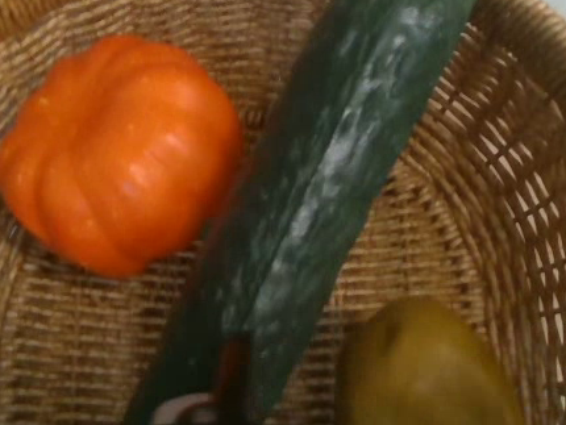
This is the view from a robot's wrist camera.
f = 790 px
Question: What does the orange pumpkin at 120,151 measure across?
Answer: 7.6 cm

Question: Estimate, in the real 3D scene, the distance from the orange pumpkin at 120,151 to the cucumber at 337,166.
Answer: 6.8 cm

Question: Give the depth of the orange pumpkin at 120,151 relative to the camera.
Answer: 23.6 cm

